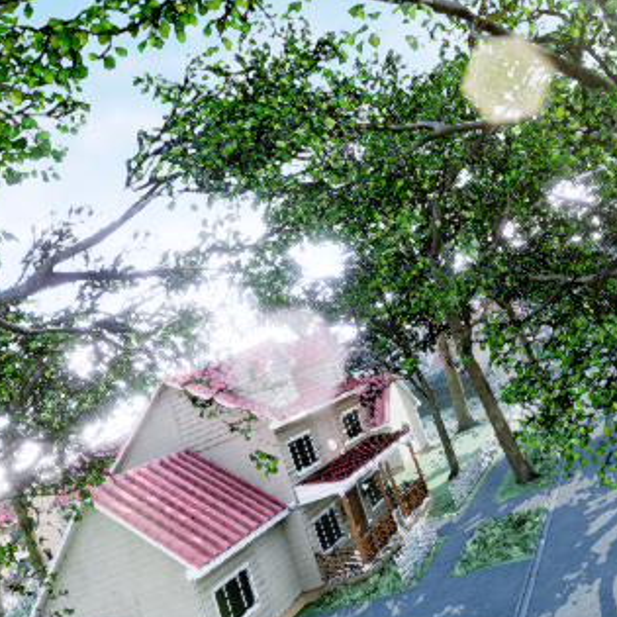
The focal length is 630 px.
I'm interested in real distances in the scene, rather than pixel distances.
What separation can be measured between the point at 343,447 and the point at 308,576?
5.89 meters

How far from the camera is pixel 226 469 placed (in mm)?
26426

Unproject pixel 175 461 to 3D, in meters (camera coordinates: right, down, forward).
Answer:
(-4.63, 5.39, 26.00)

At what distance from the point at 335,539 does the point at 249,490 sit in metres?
4.16

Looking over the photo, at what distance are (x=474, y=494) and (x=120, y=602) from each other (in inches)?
597

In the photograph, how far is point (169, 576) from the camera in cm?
2157

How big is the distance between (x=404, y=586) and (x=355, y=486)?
294 inches

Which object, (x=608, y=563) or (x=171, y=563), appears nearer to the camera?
(x=608, y=563)

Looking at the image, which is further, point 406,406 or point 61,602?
point 406,406

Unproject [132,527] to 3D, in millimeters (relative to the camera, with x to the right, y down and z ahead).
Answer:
(-5053, 6390, 21806)

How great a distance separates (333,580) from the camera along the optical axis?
24782 millimetres

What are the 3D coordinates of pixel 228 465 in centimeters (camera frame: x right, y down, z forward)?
(-277, 575, 2654)

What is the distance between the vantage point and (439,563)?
900 inches

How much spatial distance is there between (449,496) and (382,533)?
6.54 m

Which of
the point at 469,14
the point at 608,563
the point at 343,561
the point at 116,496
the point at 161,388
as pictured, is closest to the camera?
the point at 469,14

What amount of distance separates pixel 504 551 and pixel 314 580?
7492 mm

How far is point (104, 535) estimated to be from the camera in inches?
893

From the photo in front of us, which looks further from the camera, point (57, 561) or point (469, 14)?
point (57, 561)

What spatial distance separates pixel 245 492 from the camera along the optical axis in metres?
25.2

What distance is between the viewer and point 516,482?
28594 millimetres

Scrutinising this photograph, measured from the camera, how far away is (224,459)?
26.6 metres

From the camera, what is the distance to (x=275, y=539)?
81.8 feet

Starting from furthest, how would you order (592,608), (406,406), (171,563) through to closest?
1. (406,406)
2. (171,563)
3. (592,608)
